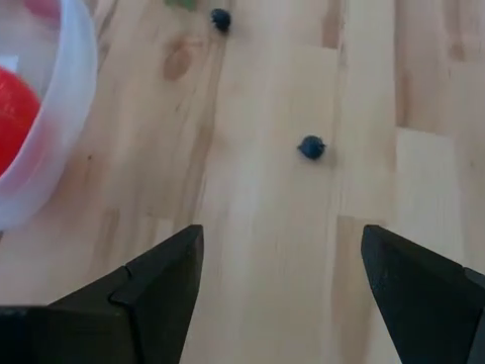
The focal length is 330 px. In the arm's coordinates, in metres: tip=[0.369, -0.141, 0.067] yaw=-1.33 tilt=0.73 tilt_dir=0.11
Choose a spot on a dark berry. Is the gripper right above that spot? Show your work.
Dark berry: pixel (310, 148)
Spot straight below the gripper: (261, 272)
Error right in the picture ≈ 0.030 m
Error up in the picture ≈ 0.076 m
Picture right, in the arm's axes = (cos(yaw), sin(yaw)) = (cos(-1.33), sin(-1.33)) = (0.238, -0.971)
Picture up, in the arm's axes = (-sin(yaw), cos(yaw)) = (0.971, 0.238)
Move = error right × picture right + error up × picture up = 0.030 × (0.238, -0.971) + 0.076 × (0.971, 0.238) = (0.081, -0.011) m
New position = tip + move = (0.369, -0.141) + (0.081, -0.011) = (0.450, -0.152) m
Length of the move = √(0.081² + (-0.011)²) = 0.082 m
Lined up (within 0.02 m)? 0.082 ≥ 0.02, so no
